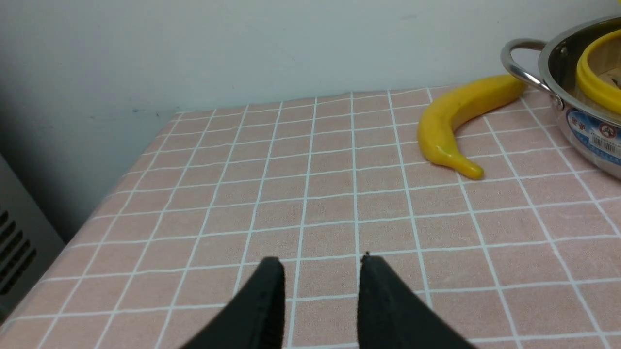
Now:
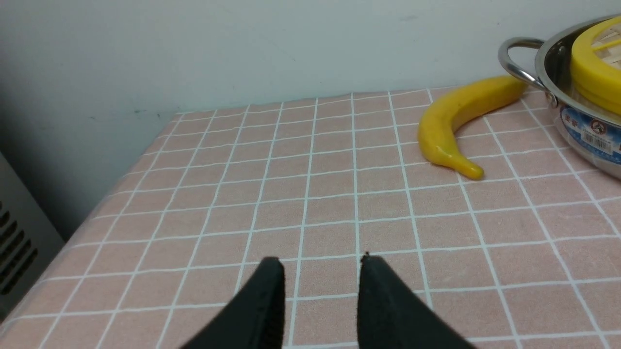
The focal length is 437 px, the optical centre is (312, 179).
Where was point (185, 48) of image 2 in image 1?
[183, 47]
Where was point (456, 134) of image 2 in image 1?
[455, 134]
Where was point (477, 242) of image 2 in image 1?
[477, 242]
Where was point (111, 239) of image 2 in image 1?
[110, 240]
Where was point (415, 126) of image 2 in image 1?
[414, 126]
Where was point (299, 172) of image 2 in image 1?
[298, 172]
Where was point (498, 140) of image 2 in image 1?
[497, 140]
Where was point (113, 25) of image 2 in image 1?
[112, 25]
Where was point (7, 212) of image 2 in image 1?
[5, 212]
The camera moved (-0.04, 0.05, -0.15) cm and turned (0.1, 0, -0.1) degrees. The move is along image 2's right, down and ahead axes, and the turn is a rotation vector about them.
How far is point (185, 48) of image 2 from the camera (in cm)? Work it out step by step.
Same point in image 1: (183, 47)
Lens distortion: small
Without the rotation = (183, 47) rotated by (-0.1, 0, 0.1) degrees = (183, 48)
Shift in x = 183 - 185 = -2 px, too small to triangulate
Depth by eye ~ 53.4 cm
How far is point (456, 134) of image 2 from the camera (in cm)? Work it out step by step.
Same point in image 1: (455, 134)
Lens distortion: small
Without the rotation = (455, 134) rotated by (-0.1, 0, 0.1) degrees = (455, 135)
Shift in x = 455 - 456 = -1 px, too small to triangulate
Depth by eye ~ 43.6 cm
